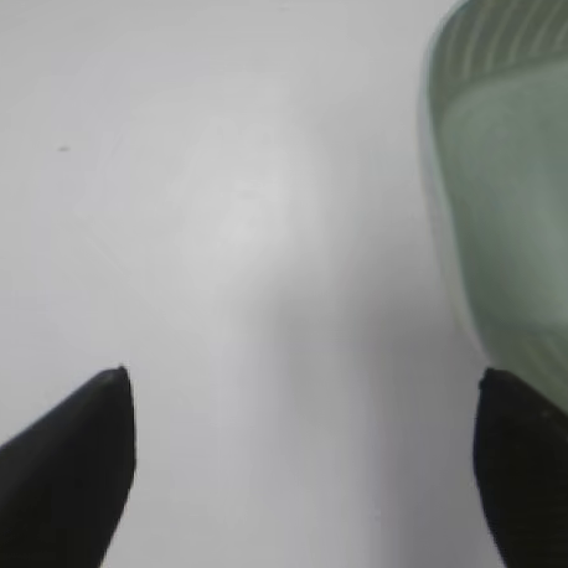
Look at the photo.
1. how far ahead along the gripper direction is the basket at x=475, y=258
That'd be 16.2 cm.
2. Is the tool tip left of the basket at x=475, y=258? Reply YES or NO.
YES
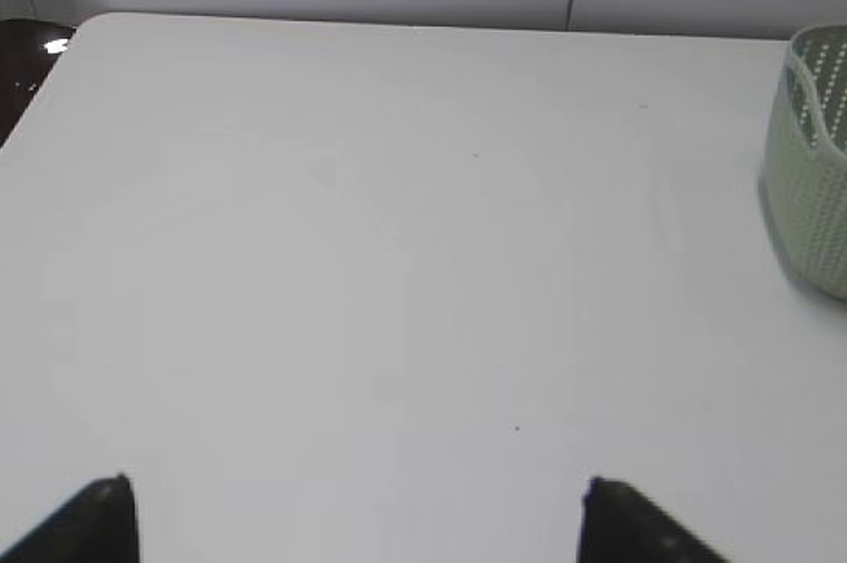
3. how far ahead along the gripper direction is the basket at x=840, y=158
That'd be 30.9 cm.
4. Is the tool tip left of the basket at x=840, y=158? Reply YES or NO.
YES
